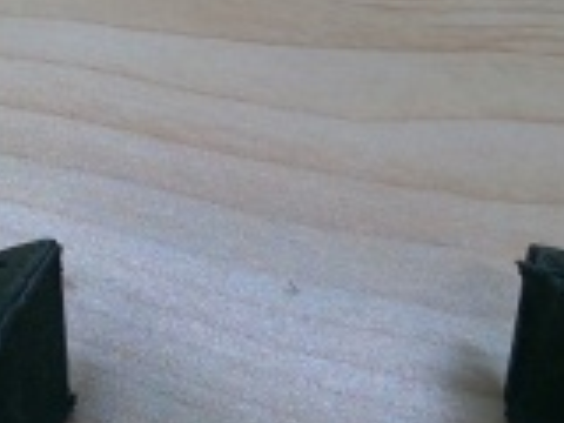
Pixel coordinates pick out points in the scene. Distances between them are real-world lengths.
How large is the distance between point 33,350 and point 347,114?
0.237 feet

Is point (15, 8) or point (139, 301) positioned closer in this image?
point (139, 301)

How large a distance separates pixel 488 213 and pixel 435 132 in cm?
1.7

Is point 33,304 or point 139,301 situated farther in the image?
point 139,301

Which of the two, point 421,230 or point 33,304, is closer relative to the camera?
point 33,304

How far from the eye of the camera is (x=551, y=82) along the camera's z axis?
0.458 ft

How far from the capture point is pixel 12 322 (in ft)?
0.240

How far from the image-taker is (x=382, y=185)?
0.125 m

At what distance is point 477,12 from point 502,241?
0.050 m

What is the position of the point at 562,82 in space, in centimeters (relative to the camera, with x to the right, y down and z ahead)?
(4.9, -2.2, 14.0)

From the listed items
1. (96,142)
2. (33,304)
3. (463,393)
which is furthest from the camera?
(96,142)

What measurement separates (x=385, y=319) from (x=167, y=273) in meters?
0.033

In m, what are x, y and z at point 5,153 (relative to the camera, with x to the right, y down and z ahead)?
(-0.046, -0.010, 0.125)

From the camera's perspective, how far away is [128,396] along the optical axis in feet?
0.338

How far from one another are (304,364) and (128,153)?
46 millimetres

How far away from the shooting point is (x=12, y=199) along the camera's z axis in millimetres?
120

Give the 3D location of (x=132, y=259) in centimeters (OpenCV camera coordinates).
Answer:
(-2.3, 0.7, 11.5)

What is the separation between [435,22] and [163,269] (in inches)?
2.77

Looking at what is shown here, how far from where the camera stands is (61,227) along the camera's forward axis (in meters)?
0.118

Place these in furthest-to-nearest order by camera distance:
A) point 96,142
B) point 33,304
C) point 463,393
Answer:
point 96,142 > point 463,393 > point 33,304

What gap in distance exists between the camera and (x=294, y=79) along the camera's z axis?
0.137 m

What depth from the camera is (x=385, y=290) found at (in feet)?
0.376

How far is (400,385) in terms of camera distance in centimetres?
10.7
